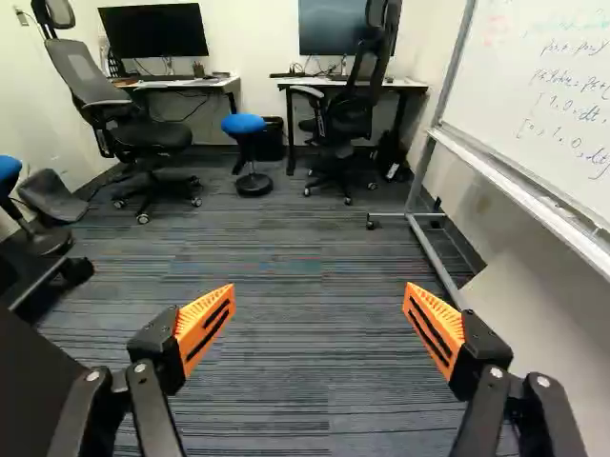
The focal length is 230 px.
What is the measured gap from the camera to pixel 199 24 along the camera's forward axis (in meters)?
1.846

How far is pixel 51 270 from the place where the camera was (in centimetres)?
110.4

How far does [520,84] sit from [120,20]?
109.70 inches

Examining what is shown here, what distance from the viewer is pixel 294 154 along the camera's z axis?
248.7 centimetres

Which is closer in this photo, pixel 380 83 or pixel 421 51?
pixel 380 83

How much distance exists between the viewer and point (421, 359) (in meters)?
0.955

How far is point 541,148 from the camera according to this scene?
0.639 metres

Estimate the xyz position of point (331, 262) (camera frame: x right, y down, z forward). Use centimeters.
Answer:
(11.3, 14.2, 138.8)

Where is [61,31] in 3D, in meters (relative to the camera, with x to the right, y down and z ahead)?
(-1.922, -1.588, 1.632)

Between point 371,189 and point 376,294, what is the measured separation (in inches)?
45.85

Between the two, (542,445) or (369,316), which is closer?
(542,445)

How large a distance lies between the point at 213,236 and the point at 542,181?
1633 millimetres

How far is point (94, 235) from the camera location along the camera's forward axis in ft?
5.107

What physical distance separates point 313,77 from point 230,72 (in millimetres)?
844

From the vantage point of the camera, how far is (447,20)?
158.4cm

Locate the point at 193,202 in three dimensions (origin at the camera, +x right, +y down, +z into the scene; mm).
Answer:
(-943, -291, 1815)

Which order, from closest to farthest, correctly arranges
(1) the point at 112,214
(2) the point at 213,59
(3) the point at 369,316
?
(3) the point at 369,316 < (1) the point at 112,214 < (2) the point at 213,59

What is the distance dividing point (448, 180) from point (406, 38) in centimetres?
149.5

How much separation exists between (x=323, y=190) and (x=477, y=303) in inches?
55.88

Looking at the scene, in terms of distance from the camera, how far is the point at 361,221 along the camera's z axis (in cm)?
171.7

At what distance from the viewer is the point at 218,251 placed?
1.454 meters

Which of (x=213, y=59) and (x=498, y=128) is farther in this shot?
(x=213, y=59)

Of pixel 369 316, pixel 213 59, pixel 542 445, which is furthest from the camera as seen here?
pixel 213 59
